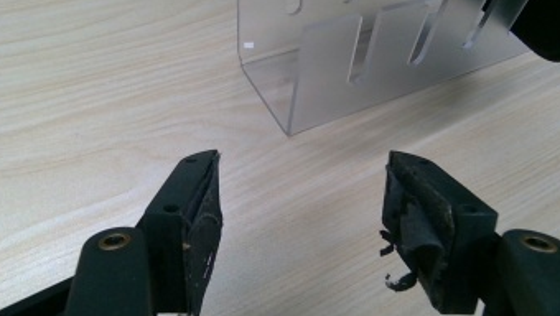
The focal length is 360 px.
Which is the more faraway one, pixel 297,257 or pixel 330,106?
pixel 330,106
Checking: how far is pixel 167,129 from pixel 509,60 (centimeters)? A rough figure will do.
24
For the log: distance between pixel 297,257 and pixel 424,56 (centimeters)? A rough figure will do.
13
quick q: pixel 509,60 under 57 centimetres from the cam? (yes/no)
Yes
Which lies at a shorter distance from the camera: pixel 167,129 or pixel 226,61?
pixel 167,129
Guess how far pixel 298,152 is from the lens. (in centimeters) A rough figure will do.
19
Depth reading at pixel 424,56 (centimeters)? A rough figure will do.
20
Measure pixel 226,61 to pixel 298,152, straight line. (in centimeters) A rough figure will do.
8
